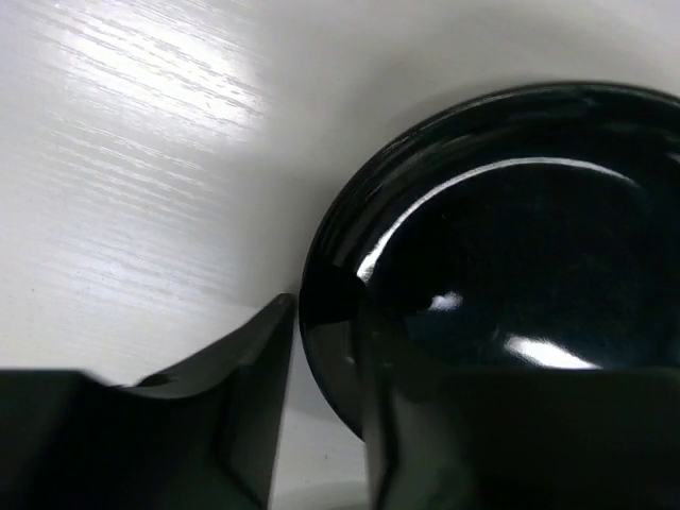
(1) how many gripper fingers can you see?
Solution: there are two gripper fingers in view.
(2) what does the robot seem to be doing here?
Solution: it looks like it's gripping or about to grip the rim of a dish.
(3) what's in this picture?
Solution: a shiny, dark round dish sits on a pale wood-grain surface, with dark gripper fingers at its left edge.
